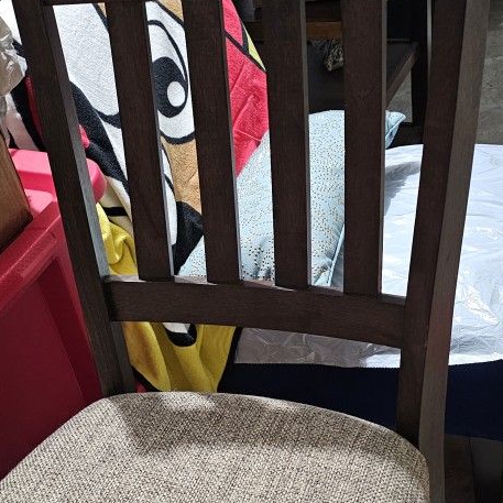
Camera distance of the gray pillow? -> 170 cm.
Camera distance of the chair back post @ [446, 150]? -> 121 cm.
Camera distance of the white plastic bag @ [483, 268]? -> 171 cm.
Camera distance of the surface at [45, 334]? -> 164 cm.
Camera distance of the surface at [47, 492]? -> 132 cm.
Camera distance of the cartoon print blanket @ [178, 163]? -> 178 cm.
